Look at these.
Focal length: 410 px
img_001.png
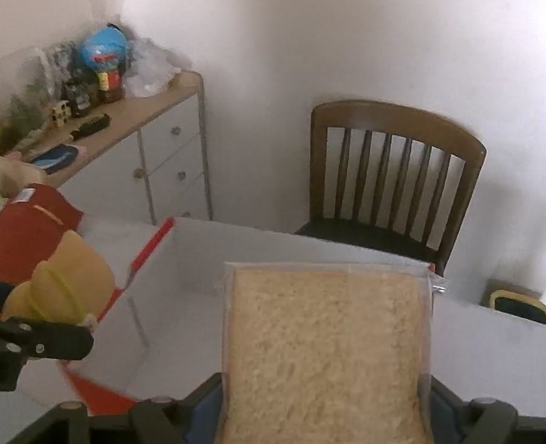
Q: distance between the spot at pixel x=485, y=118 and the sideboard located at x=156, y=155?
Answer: The actual distance between the spot at pixel x=485, y=118 and the sideboard located at x=156, y=155 is close to 82.6 cm.
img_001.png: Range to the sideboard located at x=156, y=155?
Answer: From where the picture was taken, the sideboard located at x=156, y=155 is about 100.8 cm away.
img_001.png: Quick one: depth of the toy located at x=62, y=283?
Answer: The distance between the camera and the toy located at x=62, y=283 comes out to 19.4 cm.
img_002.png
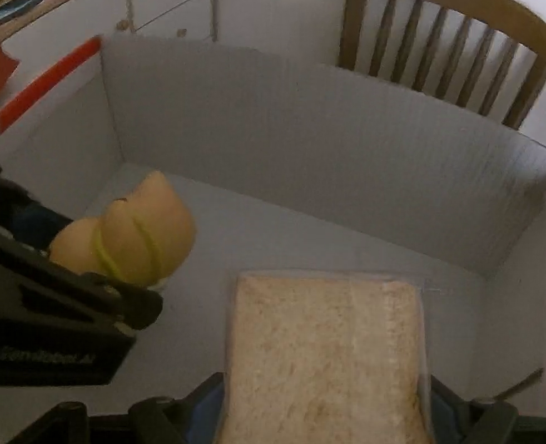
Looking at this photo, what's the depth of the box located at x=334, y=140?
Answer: By my estimate, the box located at x=334, y=140 is 21.8 cm from the camera.
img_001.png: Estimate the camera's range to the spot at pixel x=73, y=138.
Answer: The spot at pixel x=73, y=138 appears at a camera distance of 83.9 cm.
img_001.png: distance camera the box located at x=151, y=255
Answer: The distance from the camera to the box located at x=151, y=255 is 40.3 cm.
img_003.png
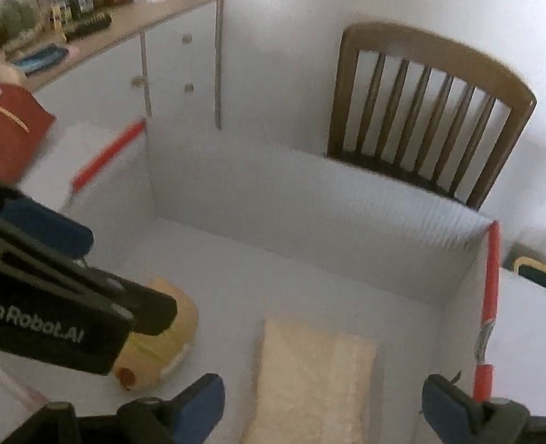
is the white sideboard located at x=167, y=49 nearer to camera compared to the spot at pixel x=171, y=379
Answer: No.
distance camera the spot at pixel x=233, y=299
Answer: The range from the camera to the spot at pixel x=233, y=299 is 32.0 cm.
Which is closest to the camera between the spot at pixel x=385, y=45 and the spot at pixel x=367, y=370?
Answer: Of the spot at pixel x=385, y=45 and the spot at pixel x=367, y=370, the lower depth value goes to the spot at pixel x=367, y=370.
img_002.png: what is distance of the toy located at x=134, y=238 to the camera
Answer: The z-distance from the camera to the toy located at x=134, y=238 is 16.5 cm.
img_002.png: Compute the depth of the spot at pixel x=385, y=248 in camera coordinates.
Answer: Measured from the camera, the spot at pixel x=385, y=248 is 25.2 cm away.
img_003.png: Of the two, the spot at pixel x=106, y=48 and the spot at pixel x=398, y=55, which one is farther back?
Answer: From the camera's viewpoint, the farther of the spot at pixel x=106, y=48 and the spot at pixel x=398, y=55 is the spot at pixel x=398, y=55.
